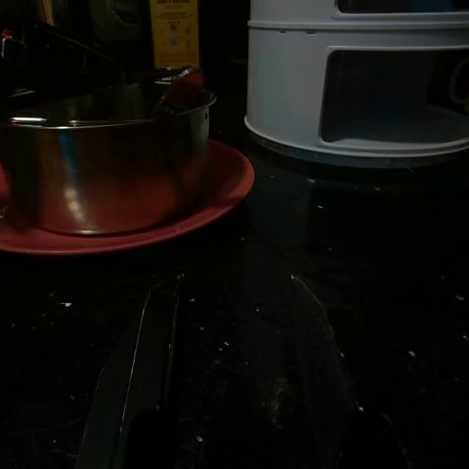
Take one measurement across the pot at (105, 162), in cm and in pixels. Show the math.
Actual span ≈ 13.2 cm
Edge pixels: (8, 182), (207, 142)
Span in pixels = √((207 - 8)² + (182 - 142)²) = 203 px
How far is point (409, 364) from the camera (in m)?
0.17
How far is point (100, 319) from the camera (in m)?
0.20
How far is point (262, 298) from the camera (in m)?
0.21
